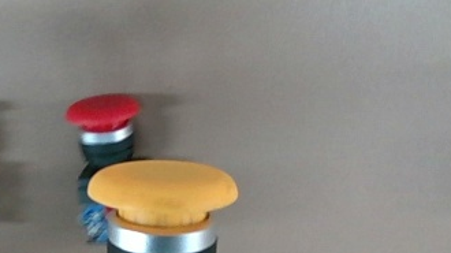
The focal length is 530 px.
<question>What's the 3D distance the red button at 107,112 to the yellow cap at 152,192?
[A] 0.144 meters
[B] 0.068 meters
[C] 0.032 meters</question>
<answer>A</answer>
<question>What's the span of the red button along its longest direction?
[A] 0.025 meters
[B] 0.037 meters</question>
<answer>B</answer>
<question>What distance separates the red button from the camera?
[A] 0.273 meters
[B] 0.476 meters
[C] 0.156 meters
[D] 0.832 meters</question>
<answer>A</answer>
